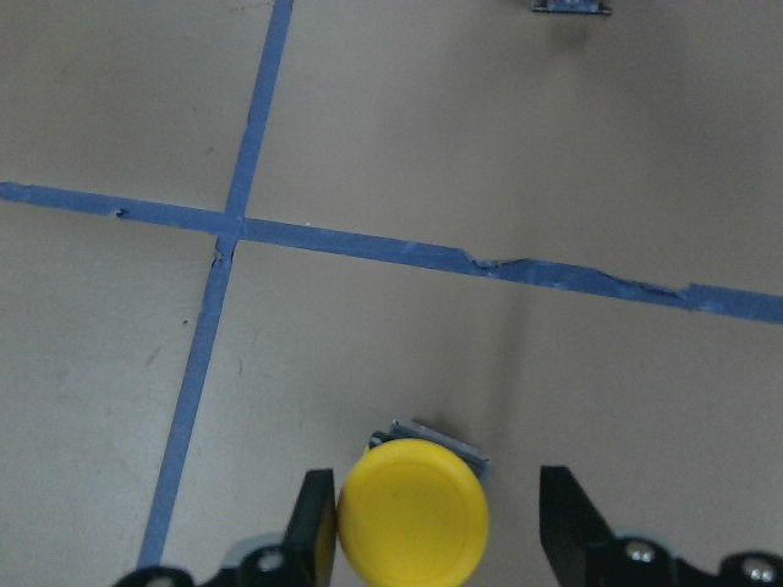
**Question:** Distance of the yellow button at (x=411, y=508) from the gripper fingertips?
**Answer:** About 0.3 inches

